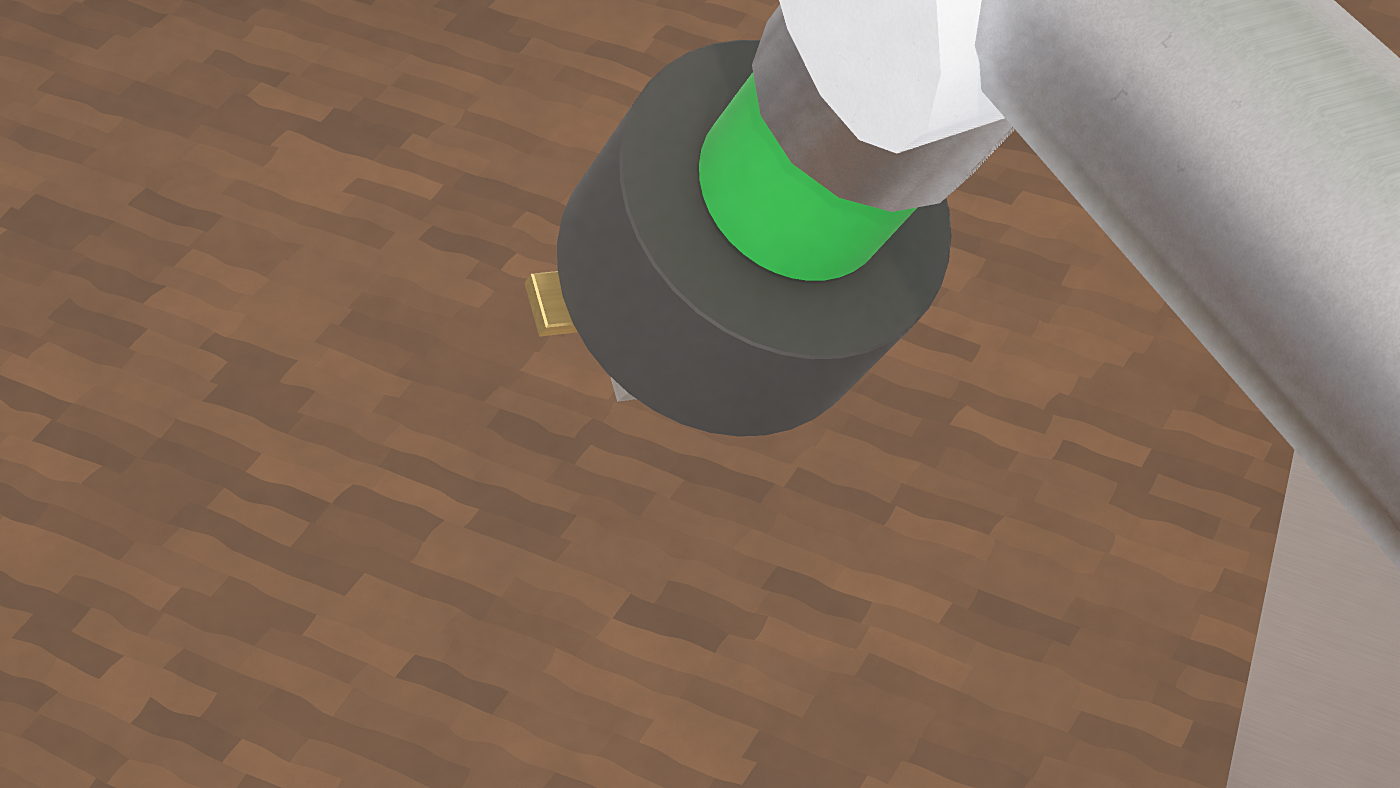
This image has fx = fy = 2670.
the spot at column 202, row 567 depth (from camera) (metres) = 1.83
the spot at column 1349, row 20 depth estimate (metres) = 0.44
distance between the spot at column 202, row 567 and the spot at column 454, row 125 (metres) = 0.51
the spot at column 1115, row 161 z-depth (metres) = 0.44
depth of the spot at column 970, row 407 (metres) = 1.94
